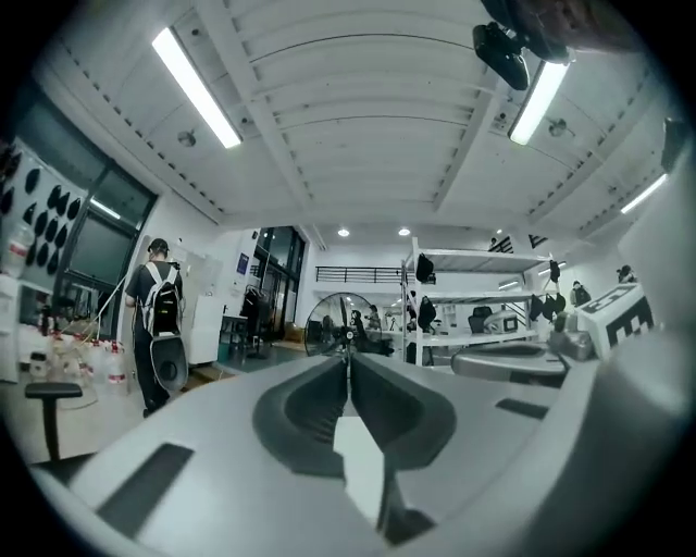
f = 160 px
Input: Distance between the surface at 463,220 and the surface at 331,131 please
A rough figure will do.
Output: 7ft
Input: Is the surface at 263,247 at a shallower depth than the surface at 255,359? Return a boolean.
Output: false
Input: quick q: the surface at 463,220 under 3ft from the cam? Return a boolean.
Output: false
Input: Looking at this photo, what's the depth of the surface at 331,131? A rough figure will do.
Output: 4ft
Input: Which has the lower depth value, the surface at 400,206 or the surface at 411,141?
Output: the surface at 411,141
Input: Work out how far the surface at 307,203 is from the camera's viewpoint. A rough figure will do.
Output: 8ft
